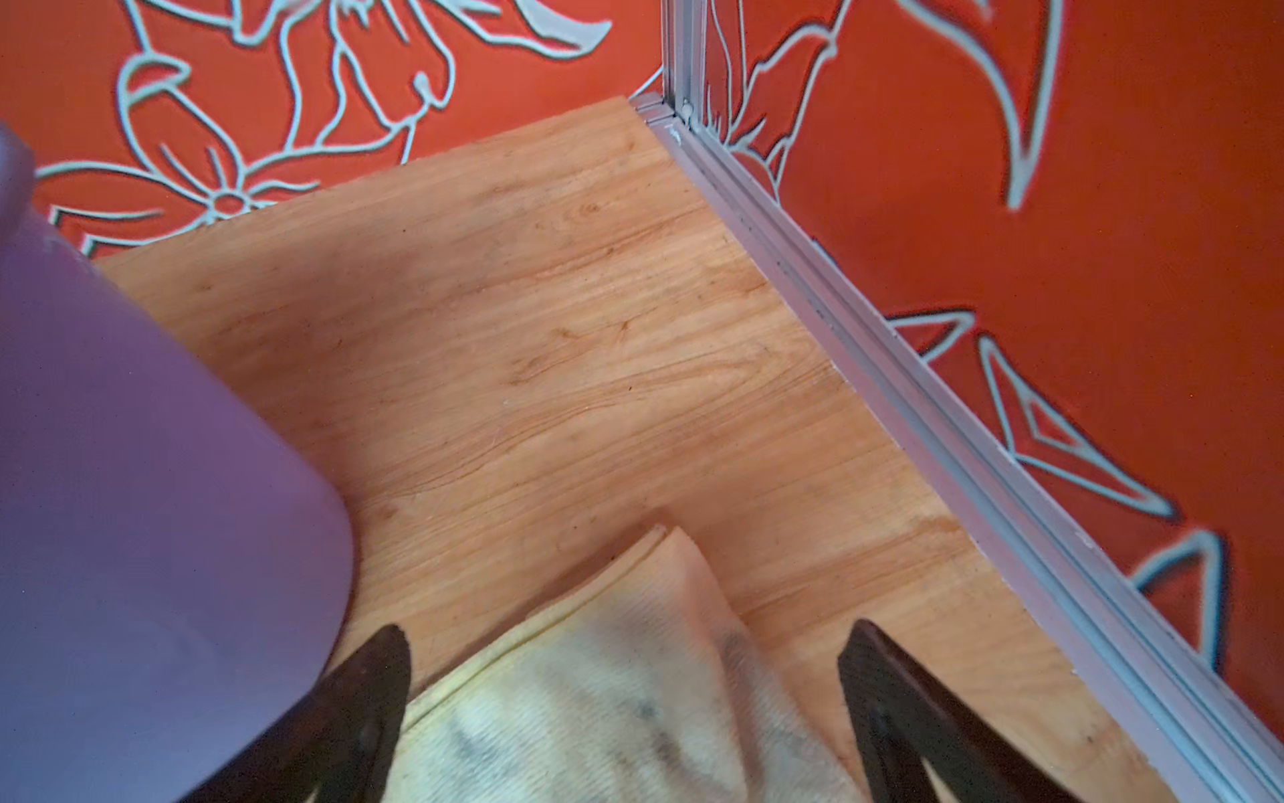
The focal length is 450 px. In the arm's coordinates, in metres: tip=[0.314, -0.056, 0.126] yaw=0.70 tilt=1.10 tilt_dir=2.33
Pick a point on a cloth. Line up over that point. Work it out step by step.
Cloth: at (626, 698)
Where the gripper would land: (659, 697)
Offset right in the image ≈ -0.014 m
Offset up in the image ≈ -0.001 m
Image right, in the arm's axes = (cos(yaw), sin(yaw)) = (cos(0.70), sin(0.70)) = (0.765, 0.644)
Image up, in the arm's axes = (-sin(yaw), cos(yaw)) = (-0.644, 0.765)
Move = offset right × image right + offset up × image up = -0.014 × (0.765, 0.644) + (-0.001) × (-0.644, 0.765) = (-0.010, -0.010) m
Goal = tip + move = (0.314, -0.056) + (-0.010, -0.010) = (0.304, -0.066) m
Length of the move = √((-0.010)² + (-0.010)²) = 0.014 m
Lined up before moving (within 0.02 m)? 0.014 < 0.02, so yes
